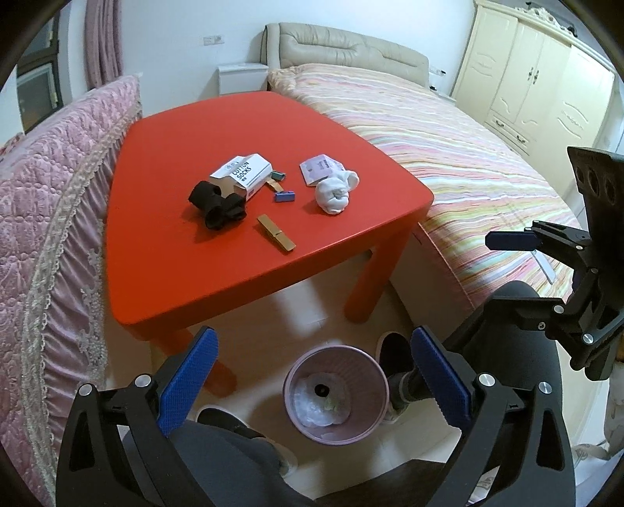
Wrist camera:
Operator: Can you tell how far the bed at x=449, y=156 is from the camera (inches)?
Robot: 27.1 inches
Operator: Is pixel x=321, y=384 in front of pixel x=338, y=444, as seen from the camera?
Robot: No
Operator: Along the viewing direction, how far away is the white nightstand at x=242, y=78 (inches)?
Robot: 49.1 inches
Operator: Let me know the depth of pixel x=363, y=78. In inches, please.
Robot: 51.0 inches
